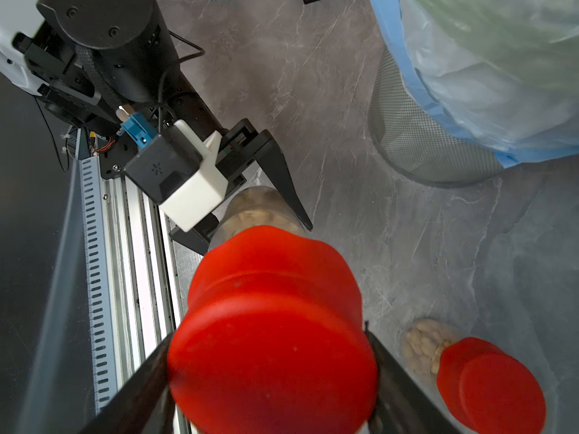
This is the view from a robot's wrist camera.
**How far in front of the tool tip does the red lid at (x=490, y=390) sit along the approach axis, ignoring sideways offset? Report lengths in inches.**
2.5 inches

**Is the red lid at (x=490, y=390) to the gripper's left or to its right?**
Right

